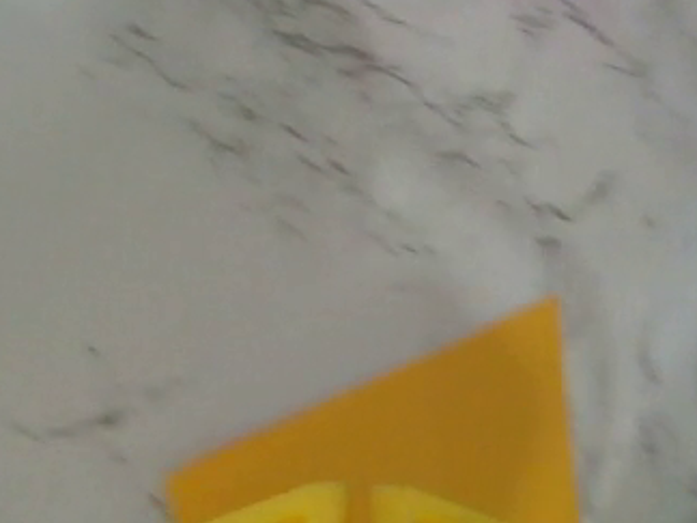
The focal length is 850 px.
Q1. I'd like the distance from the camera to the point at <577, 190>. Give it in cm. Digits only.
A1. 18.9

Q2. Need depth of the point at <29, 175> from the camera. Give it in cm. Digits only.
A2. 11.3

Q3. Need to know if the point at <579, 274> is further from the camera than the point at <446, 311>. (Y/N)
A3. Y

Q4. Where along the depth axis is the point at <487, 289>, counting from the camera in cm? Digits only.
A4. 17.3

